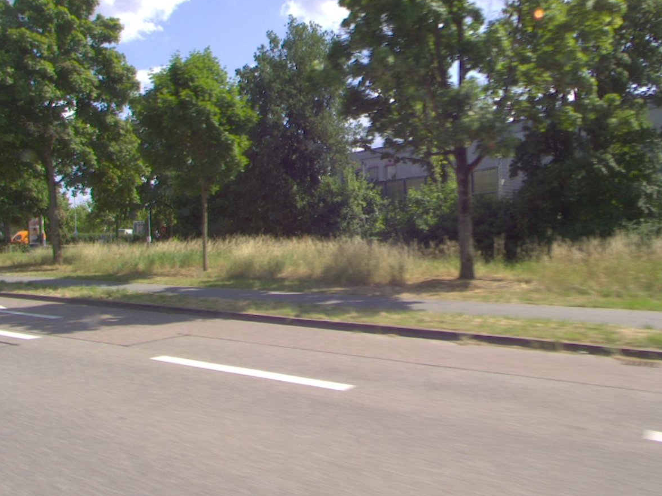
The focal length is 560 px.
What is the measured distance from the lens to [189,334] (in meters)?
9.70

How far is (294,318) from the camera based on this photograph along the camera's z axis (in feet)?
35.1

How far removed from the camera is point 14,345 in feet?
28.9

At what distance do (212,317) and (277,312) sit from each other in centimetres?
155

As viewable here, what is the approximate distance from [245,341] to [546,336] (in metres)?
4.67

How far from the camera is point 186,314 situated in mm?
12374

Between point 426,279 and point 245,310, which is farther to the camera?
point 426,279

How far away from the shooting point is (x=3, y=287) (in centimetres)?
1794

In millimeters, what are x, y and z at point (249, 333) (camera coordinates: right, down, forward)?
(-1407, 1429, 9779)

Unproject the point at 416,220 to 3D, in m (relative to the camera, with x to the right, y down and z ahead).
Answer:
(4.52, -1.38, 29.00)

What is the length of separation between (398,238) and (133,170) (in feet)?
44.3

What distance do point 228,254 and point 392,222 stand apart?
10.6 meters

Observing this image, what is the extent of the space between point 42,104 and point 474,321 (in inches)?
831

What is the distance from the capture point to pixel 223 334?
31.7 ft

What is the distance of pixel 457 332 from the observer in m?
8.80

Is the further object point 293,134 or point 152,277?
point 293,134

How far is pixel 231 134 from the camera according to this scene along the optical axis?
2028 centimetres

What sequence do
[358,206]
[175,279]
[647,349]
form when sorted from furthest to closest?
1. [358,206]
2. [175,279]
3. [647,349]

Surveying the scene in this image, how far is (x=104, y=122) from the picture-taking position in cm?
2626

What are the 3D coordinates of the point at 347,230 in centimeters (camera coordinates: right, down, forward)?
(110, -106, 3548)

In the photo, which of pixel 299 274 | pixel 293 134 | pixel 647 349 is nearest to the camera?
pixel 647 349

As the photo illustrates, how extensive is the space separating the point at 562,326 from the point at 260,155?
102 ft

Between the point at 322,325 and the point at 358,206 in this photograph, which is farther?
the point at 358,206
